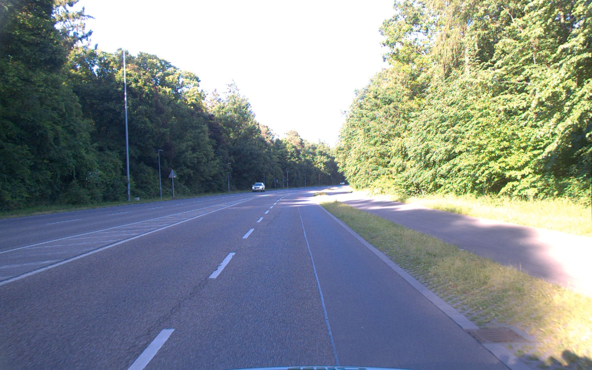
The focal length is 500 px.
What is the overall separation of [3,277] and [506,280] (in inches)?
327

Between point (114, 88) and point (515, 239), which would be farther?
point (114, 88)

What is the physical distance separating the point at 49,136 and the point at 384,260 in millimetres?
31668

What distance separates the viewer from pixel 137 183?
5321 centimetres

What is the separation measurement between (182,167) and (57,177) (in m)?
30.2

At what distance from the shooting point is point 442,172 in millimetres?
30594

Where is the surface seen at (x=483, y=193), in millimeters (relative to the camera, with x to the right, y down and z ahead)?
(9230, 563, 25171)

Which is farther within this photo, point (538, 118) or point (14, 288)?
point (538, 118)

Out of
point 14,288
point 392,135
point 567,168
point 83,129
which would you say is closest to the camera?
point 14,288

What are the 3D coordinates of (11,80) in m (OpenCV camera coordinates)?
(-15.00, -5.02, 25.83)

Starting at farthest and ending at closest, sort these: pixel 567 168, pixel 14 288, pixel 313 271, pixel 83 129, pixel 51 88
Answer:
pixel 83 129 → pixel 51 88 → pixel 567 168 → pixel 313 271 → pixel 14 288

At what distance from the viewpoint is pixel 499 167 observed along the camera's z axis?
70.3ft

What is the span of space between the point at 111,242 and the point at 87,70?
4097cm

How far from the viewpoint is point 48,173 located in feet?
114

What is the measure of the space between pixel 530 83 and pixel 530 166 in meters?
7.94

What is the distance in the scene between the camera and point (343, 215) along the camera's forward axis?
23.7 meters

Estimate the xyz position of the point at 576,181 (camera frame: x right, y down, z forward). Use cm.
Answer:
(1087, -2, 1964)

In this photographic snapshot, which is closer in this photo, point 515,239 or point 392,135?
point 515,239

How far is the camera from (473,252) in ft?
34.8

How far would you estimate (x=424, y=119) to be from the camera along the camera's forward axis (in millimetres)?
31820

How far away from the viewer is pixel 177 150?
66.4 metres

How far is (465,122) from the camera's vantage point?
26.9 m

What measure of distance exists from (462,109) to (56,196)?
29.3 meters
